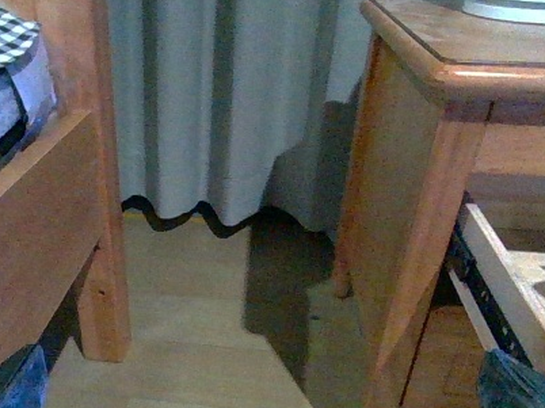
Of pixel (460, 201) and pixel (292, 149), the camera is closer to pixel (460, 201).
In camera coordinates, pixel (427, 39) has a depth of 53 cm.
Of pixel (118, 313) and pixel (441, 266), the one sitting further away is pixel (118, 313).
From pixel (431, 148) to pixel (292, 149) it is 63 cm.
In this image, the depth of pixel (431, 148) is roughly 50 cm.
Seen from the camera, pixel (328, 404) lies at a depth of 75 cm.
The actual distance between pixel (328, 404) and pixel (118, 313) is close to 32 cm.
